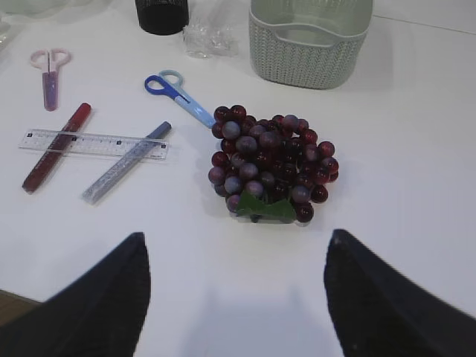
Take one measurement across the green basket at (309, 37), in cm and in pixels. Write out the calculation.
Actual span ~ 13.9 cm
Edge pixels: (250, 44), (361, 44)
Span in the image = 361 - 250 = 111 px
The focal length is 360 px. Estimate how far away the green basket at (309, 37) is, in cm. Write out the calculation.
Depth = focal length * actual span / span in the image = 360 * 13.9 / 111 = 45.1 cm
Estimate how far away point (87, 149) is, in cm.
40.7
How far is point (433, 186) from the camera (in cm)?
41.4
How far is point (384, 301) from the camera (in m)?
0.08
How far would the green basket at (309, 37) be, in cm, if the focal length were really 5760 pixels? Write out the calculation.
Depth = focal length * actual span / span in the image = 5760 * 13.9 / 111 = 721.3 cm
